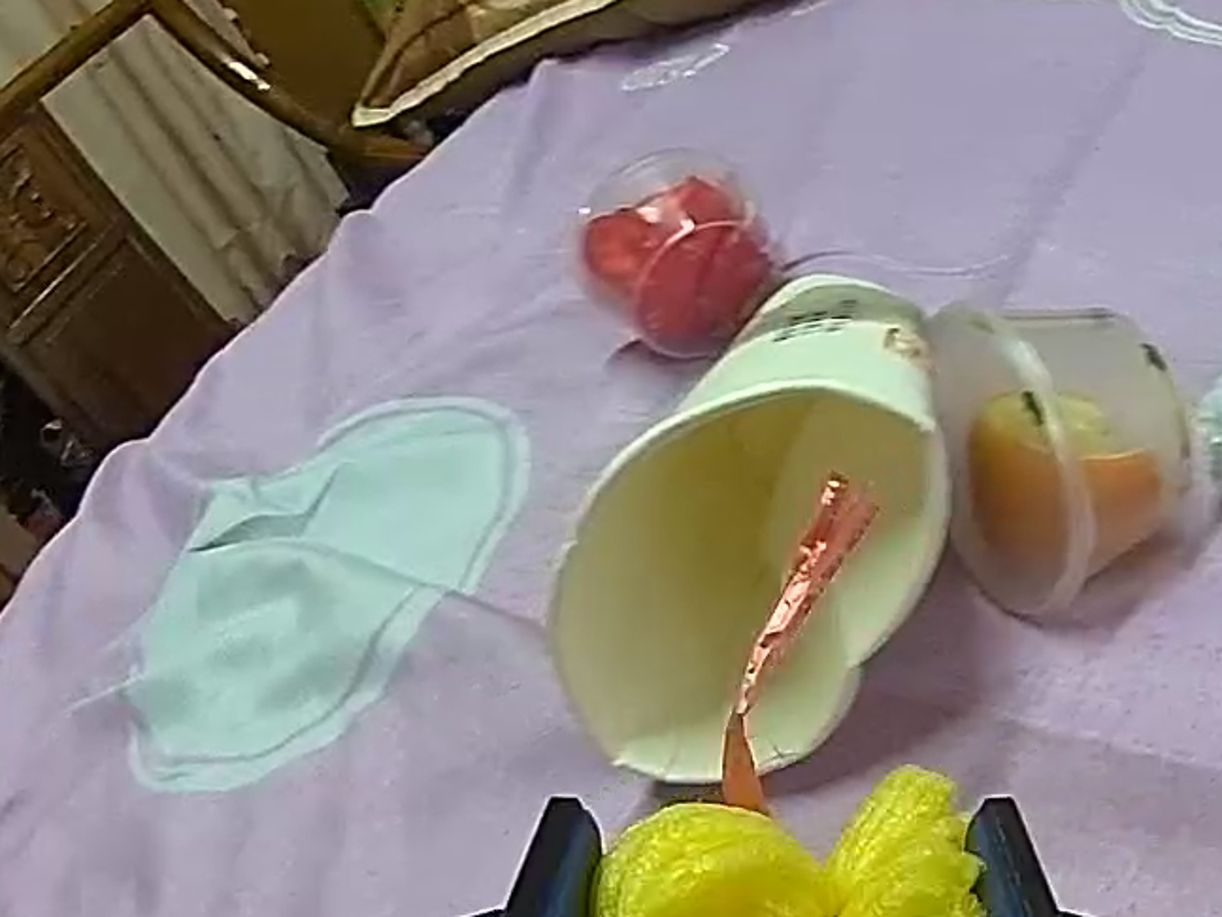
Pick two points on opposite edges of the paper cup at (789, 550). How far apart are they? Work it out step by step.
Real size ≈ 4.7 cm
Endpoints: (628, 445), (899, 622)
Size in pixels = √((899 - 628)² + (622 - 445)²) = 324 px
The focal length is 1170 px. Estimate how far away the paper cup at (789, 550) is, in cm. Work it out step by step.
Distance = focal length · real size / size in pixels = 1170 · 4.7 / 324 = 17.0 cm
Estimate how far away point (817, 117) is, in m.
0.391
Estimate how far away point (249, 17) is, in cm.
166.8
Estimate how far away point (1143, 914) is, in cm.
15.5
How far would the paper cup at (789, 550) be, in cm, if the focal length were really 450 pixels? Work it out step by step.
Distance = focal length · real size / size in pixels = 450 · 4.7 / 324 = 6.5 cm
